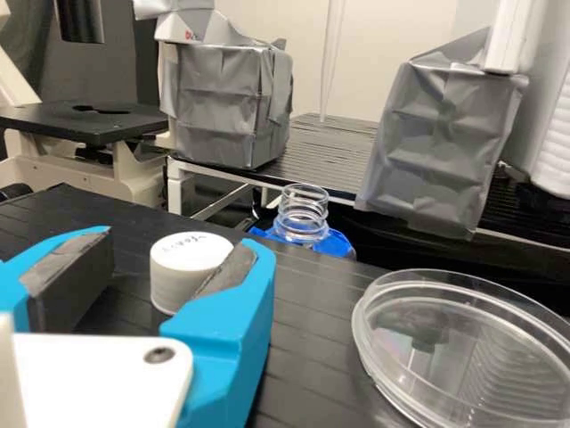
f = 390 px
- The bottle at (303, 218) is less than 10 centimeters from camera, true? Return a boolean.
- false
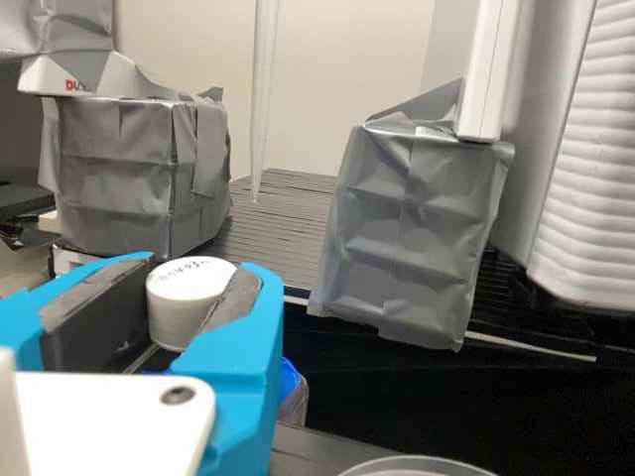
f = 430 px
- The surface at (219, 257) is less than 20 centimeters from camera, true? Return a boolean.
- false
